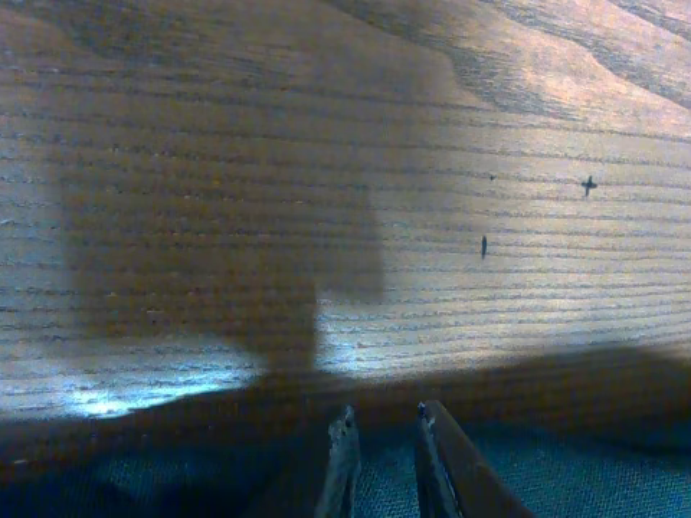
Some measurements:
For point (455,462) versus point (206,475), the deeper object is point (206,475).
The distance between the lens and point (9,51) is 8.9 centimeters.
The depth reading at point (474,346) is 13.1 centimeters.
